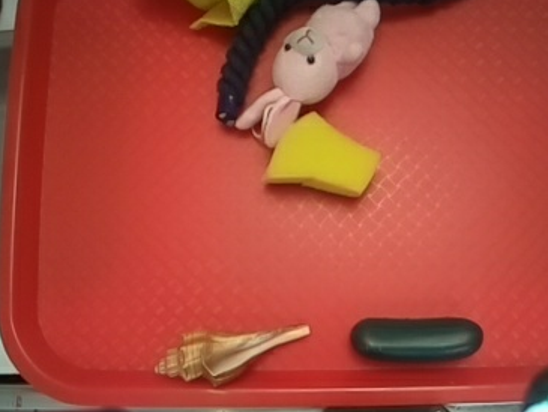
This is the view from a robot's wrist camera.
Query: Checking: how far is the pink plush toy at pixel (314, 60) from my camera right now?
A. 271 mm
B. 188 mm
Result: A
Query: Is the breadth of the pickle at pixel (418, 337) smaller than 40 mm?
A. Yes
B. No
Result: A
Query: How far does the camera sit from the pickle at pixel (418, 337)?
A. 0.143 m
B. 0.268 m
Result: B
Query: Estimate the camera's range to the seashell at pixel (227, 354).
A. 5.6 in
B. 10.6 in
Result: B
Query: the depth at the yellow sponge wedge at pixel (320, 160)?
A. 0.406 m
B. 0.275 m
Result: B
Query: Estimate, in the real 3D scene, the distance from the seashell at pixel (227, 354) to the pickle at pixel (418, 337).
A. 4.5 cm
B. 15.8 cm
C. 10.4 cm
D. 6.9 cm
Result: C
